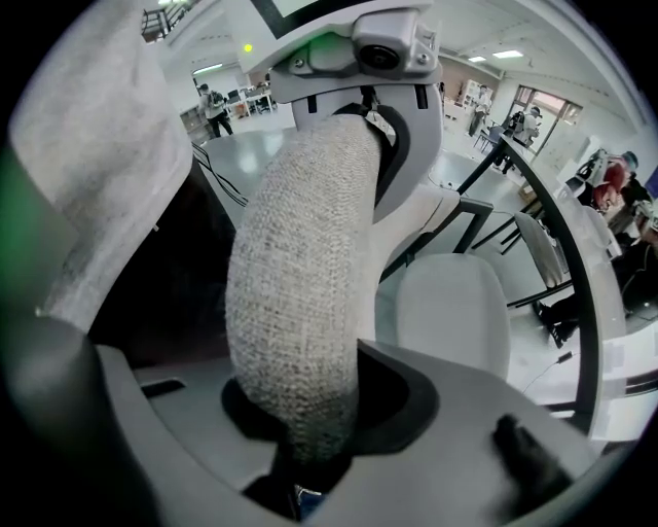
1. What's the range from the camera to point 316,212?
7.2 cm.
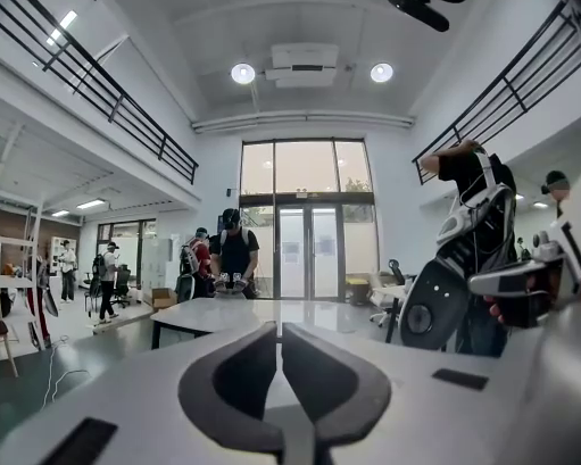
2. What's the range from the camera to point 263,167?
461.7 cm.
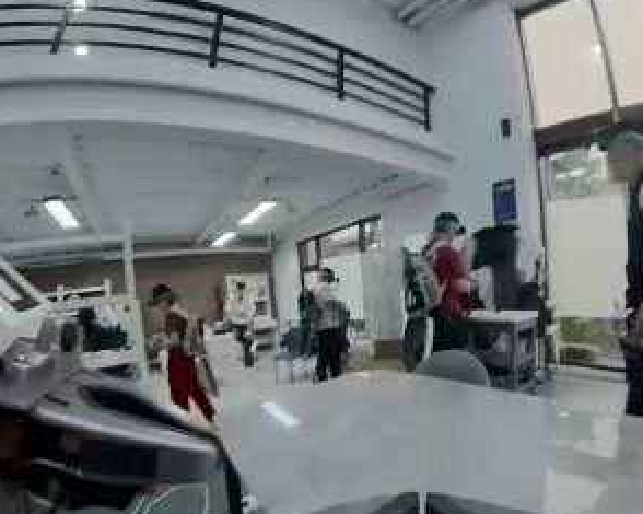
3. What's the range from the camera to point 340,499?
41.0 cm.
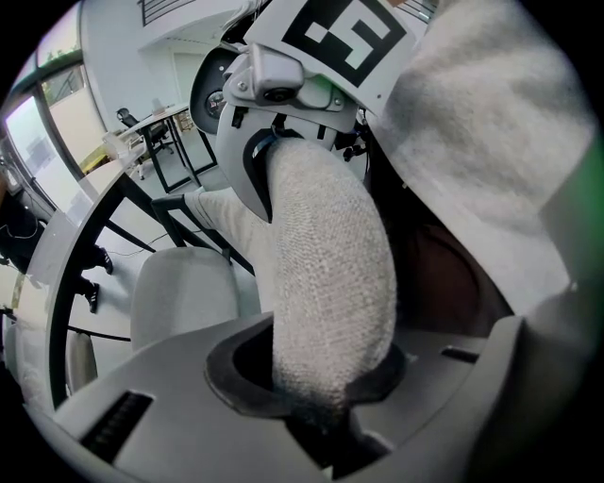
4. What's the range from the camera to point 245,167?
12.2 cm.
